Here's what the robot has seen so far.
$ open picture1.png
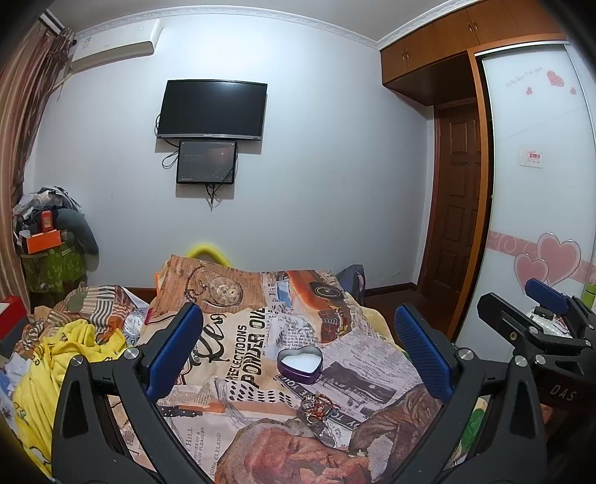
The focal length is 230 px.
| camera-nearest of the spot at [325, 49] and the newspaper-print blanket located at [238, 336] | The newspaper-print blanket located at [238, 336] |
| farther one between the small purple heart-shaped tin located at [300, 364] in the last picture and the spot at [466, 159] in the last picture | The spot at [466, 159] in the last picture |
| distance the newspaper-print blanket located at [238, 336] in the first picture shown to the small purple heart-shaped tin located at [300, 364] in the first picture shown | 0.17m |
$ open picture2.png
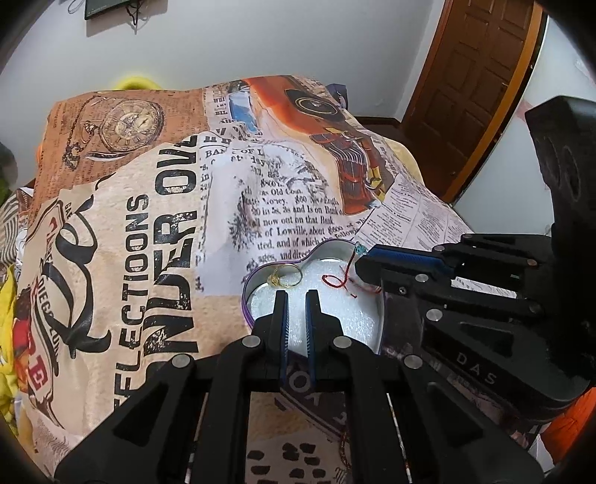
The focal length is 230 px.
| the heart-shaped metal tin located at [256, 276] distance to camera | 0.15m |
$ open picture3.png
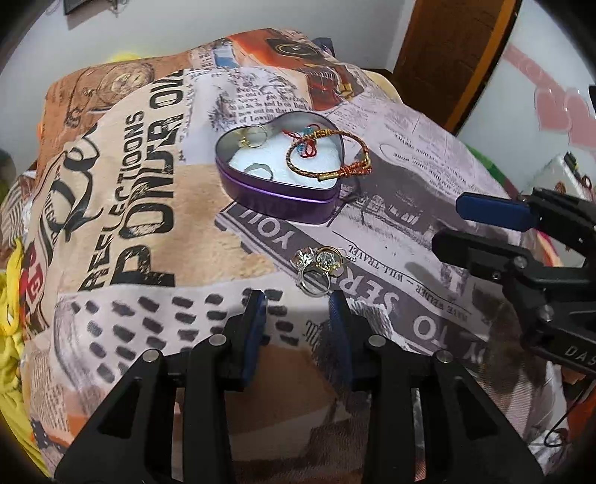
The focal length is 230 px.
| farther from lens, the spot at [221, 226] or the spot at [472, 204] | The spot at [221, 226] |
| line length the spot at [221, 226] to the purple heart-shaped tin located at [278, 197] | 0.05m |
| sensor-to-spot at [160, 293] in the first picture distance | 0.70m |
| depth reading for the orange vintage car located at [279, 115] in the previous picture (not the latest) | 0.45m |
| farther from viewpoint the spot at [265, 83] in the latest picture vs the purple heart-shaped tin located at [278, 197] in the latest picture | The spot at [265, 83] in the latest picture |
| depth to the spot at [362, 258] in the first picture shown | 2.01m |
